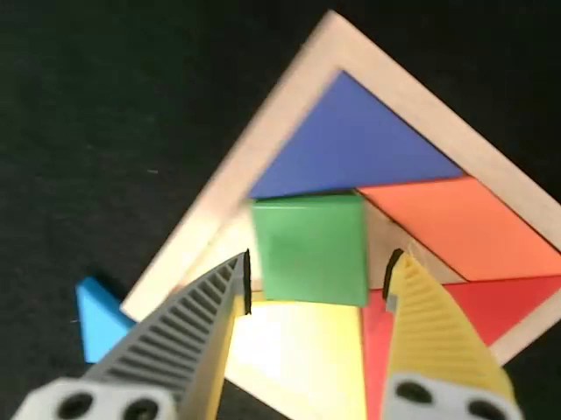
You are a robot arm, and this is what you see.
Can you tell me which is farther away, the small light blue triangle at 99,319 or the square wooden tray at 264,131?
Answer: the small light blue triangle
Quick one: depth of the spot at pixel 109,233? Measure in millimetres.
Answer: approx. 142 millimetres
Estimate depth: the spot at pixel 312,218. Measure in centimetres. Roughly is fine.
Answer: approx. 12 centimetres
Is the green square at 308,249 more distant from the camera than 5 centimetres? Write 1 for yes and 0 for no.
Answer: 1
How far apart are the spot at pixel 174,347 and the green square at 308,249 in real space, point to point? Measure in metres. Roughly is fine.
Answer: approx. 0.05 metres
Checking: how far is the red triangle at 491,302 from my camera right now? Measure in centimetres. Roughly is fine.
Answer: approx. 13 centimetres
